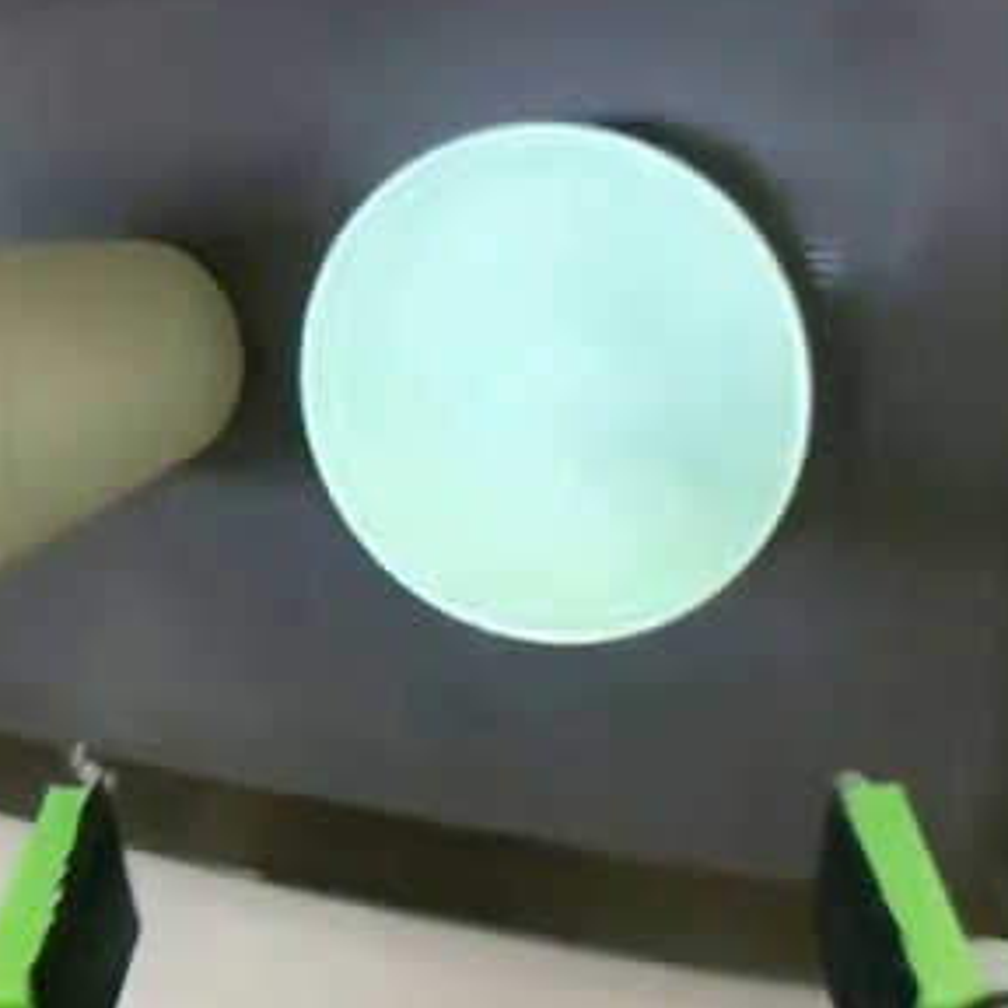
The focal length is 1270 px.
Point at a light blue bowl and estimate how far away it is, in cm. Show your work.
Position in the image: (554, 344)
Opposite edges: (556, 124), (556, 642)
Size in the image = 642 - 124 = 518 px
Real size ~ 11.5 cm
Depth = focal length * real size / size in the image = 1270 * 11.5 / 518 = 28.2 cm
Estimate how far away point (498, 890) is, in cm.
35.1
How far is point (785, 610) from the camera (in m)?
0.320
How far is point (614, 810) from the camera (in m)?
0.350
